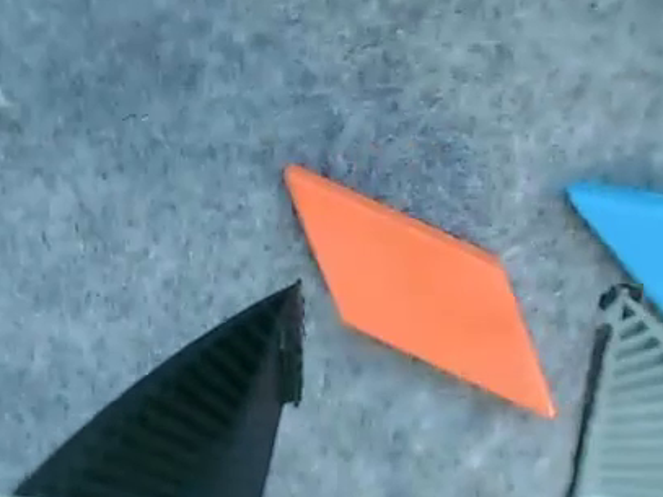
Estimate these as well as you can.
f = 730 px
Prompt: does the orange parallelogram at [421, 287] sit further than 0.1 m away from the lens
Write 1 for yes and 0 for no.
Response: 1

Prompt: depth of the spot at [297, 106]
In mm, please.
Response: Approximately 149 mm.

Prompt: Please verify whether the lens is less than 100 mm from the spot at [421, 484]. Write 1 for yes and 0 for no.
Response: 0

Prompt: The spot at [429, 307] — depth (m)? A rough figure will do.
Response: It's about 0.15 m away.

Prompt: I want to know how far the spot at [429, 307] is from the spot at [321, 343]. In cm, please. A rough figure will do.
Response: ~3 cm

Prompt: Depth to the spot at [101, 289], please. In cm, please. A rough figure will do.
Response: 17 cm.

